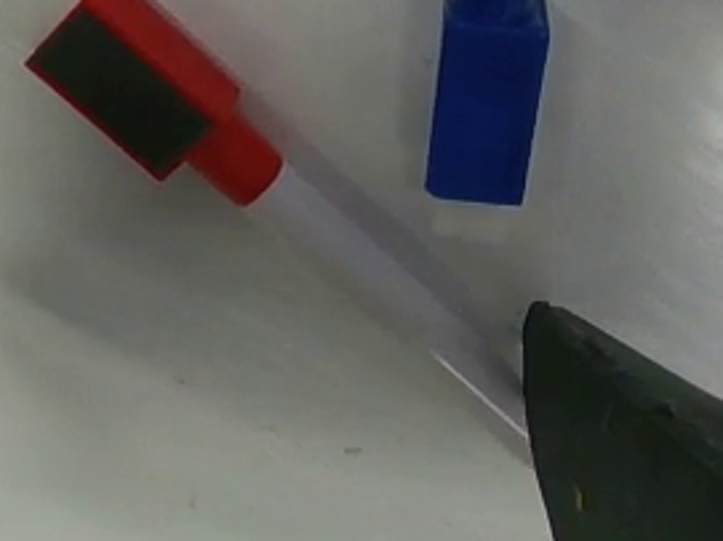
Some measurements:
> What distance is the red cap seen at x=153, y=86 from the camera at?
12.6 centimetres
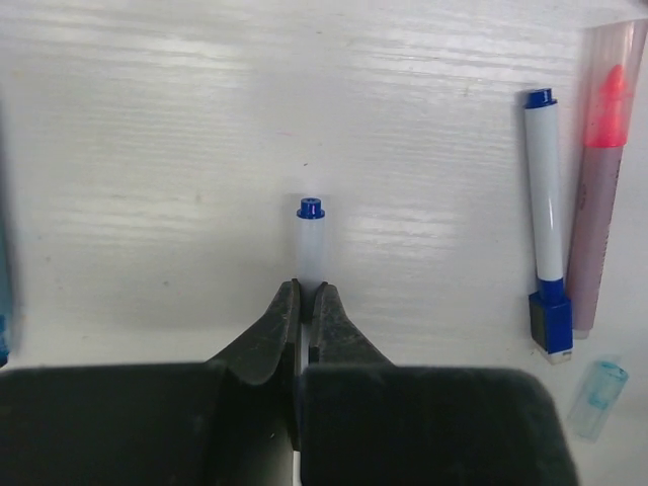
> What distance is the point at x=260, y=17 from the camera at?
12.0 centimetres
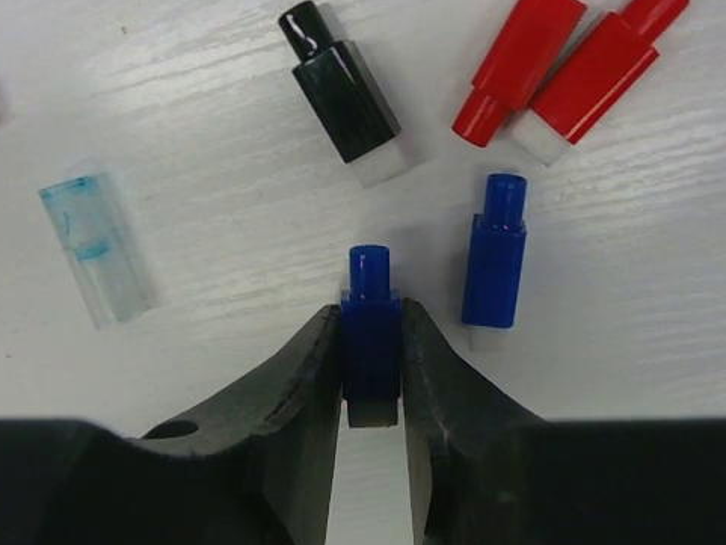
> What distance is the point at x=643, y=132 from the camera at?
12.3 centimetres
